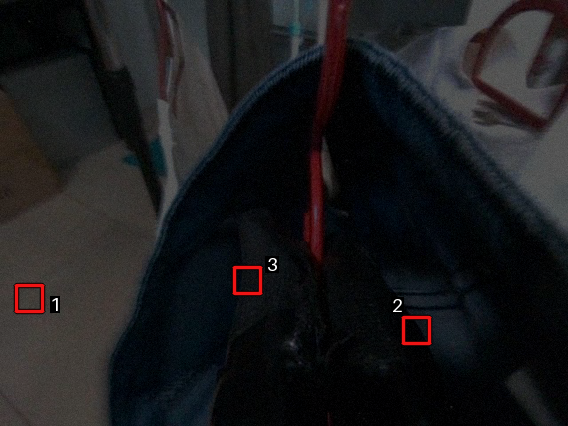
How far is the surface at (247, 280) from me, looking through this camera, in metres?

0.069 meters

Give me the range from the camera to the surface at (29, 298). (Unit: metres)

0.946 meters

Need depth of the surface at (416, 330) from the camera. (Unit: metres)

0.060 meters

